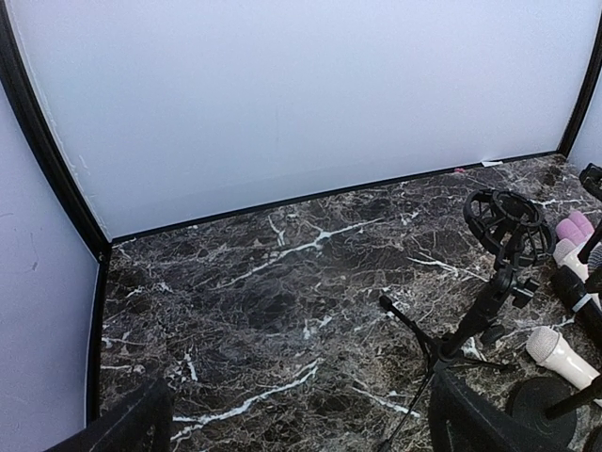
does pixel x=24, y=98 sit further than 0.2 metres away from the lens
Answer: yep
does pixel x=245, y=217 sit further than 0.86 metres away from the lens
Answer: nope
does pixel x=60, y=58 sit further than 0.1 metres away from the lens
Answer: yep
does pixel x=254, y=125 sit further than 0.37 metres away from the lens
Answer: yep
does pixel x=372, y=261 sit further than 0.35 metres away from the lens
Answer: yep
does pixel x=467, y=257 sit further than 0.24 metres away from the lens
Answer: yep
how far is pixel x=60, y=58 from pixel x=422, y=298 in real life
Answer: Looks like 0.590 metres.
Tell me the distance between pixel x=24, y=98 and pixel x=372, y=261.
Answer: I'd say 0.550 metres.
